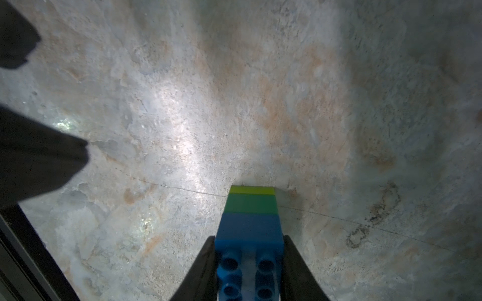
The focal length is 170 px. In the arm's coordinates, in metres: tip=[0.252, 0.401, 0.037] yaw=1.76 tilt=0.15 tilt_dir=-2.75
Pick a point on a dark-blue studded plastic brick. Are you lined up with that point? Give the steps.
Dark-blue studded plastic brick: at (248, 225)
Going straight down, the gripper lands at: (245, 245)
Gap right in the picture: about 0.001 m
Gap up in the picture: about 0.012 m
Picture right, in the arm's axes = (cos(yaw), sin(yaw)) = (cos(1.76), sin(1.76)) = (-0.188, 0.982)
Picture up, in the arm's axes = (-sin(yaw), cos(yaw)) = (-0.982, -0.188)
Move = gap right * picture right + gap up * picture up = 0.001 * (-0.188, 0.982) + 0.012 * (-0.982, -0.188) = (-0.012, -0.001) m
Goal = tip + move = (0.252, 0.401) + (-0.012, -0.001) = (0.240, 0.400) m
Distance to move = sqrt((-0.012)^2 + (-0.001)^2) = 0.012 m
Lined up (within 0.02 m)? 0.012 < 0.02, so yes
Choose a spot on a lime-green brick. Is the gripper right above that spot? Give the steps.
Lime-green brick: at (251, 190)
Going straight down, the gripper lands at: (245, 245)
Gap right in the picture: about 0.003 m
Gap up in the picture: about 0.016 m
Picture right, in the arm's axes = (cos(yaw), sin(yaw)) = (cos(1.76), sin(1.76)) = (-0.188, 0.982)
Picture up, in the arm's axes = (-sin(yaw), cos(yaw)) = (-0.982, -0.188)
Move = gap right * picture right + gap up * picture up = 0.003 * (-0.188, 0.982) + 0.016 * (-0.982, -0.188) = (-0.016, 0.000) m
Goal = tip + move = (0.252, 0.401) + (-0.016, 0.000) = (0.236, 0.401) m
Distance to move = sqrt((-0.016)^2 + 0.000^2) = 0.016 m
Lined up (within 0.02 m)? 0.016 < 0.02, so yes
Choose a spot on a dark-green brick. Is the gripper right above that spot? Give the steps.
Dark-green brick: at (251, 205)
Going straight down, the gripper lands at: (245, 245)
Gap right in the picture: about 0.003 m
Gap up in the picture: about 0.013 m
Picture right, in the arm's axes = (cos(yaw), sin(yaw)) = (cos(1.76), sin(1.76)) = (-0.188, 0.982)
Picture up, in the arm's axes = (-sin(yaw), cos(yaw)) = (-0.982, -0.188)
Move = gap right * picture right + gap up * picture up = 0.003 * (-0.188, 0.982) + 0.013 * (-0.982, -0.188) = (-0.013, 0.001) m
Goal = tip + move = (0.252, 0.401) + (-0.013, 0.001) = (0.239, 0.402) m
Distance to move = sqrt((-0.013)^2 + 0.001^2) = 0.013 m
Lined up (within 0.02 m)? 0.013 < 0.02, so yes
